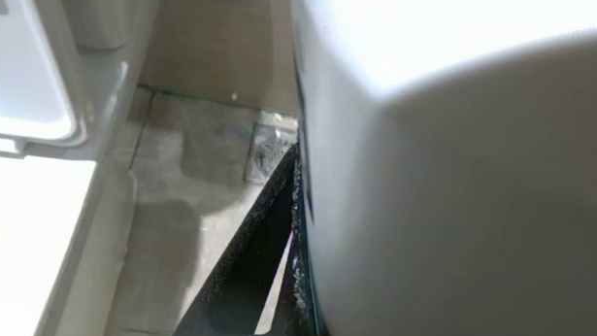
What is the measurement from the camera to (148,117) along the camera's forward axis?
1070 millimetres

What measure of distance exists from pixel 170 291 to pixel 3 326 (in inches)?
17.60

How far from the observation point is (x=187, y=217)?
3.150 feet

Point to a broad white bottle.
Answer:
(551, 225)

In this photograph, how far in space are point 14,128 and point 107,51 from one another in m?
0.094

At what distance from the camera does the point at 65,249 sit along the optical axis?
0.478 m

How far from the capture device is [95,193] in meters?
0.508

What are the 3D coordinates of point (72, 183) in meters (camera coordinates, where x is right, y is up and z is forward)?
(-0.165, -0.012, 0.496)

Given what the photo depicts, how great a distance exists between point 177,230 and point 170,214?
0.102 ft

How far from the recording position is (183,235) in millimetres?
943

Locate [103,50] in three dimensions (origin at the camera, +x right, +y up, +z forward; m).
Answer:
(-0.148, 0.090, 0.516)

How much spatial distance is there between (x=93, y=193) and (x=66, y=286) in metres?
0.072

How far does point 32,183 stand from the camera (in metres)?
0.492

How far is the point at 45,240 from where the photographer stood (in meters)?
0.478

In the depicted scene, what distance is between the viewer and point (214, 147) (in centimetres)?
103.9
